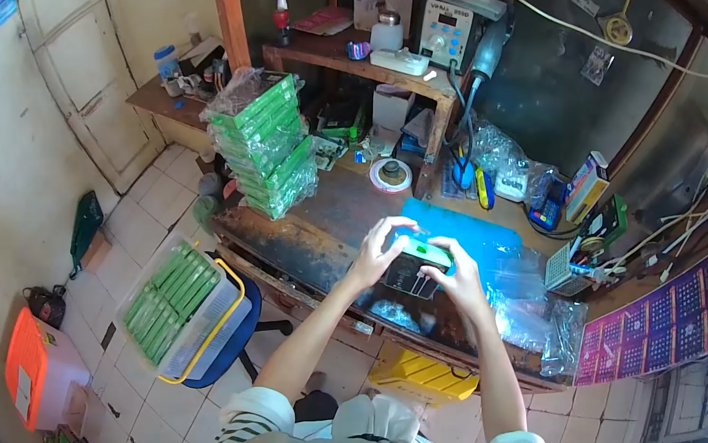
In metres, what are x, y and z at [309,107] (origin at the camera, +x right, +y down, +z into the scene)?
(-0.134, -0.329, 0.798)

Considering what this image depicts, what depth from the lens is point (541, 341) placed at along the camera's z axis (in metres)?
0.47

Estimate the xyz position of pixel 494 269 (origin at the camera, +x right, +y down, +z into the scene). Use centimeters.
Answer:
(30.0, 10.8, 57.1)

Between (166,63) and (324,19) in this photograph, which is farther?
(166,63)

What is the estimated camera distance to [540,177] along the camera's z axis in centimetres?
57.1

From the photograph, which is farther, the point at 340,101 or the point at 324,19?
the point at 340,101

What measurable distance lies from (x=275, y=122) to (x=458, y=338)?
0.55 meters

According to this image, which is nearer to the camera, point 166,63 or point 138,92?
point 166,63

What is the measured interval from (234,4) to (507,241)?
0.76 m

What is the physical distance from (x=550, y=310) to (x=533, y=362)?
12.5 centimetres

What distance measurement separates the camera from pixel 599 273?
0.41 meters

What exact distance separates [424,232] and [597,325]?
17.73 inches

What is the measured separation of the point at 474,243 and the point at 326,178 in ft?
1.25

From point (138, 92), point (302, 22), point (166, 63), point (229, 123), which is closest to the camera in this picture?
point (229, 123)

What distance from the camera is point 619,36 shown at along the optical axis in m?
0.29

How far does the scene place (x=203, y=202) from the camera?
50.92 inches

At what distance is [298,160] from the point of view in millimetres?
636

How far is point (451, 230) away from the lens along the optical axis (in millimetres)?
626

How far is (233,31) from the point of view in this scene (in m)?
0.42

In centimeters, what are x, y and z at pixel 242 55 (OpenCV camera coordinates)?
(-22.6, -32.0, 47.3)

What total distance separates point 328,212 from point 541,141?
2.051ft

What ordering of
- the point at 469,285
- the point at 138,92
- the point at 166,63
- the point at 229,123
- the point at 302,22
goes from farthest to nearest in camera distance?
the point at 138,92, the point at 166,63, the point at 302,22, the point at 229,123, the point at 469,285

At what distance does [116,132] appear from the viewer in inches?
58.70
